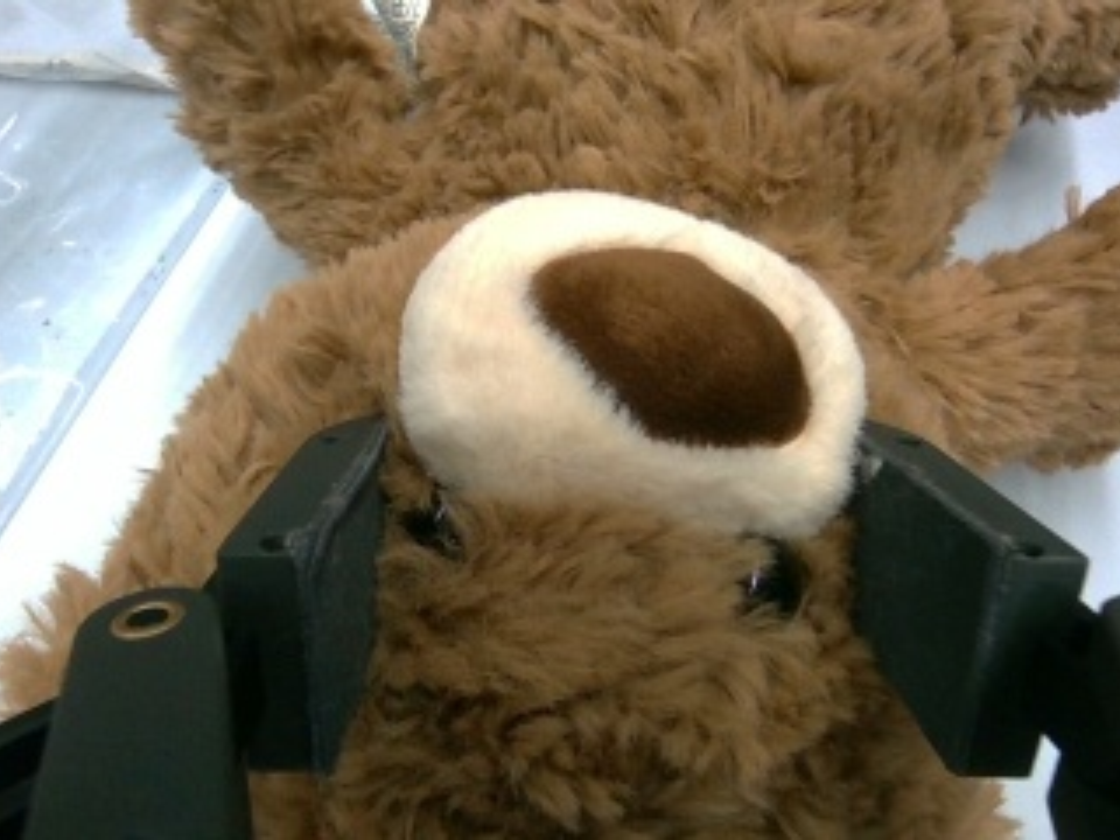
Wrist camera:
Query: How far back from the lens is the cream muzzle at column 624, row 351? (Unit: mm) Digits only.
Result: 83
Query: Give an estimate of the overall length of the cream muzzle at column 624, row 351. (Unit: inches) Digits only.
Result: 2
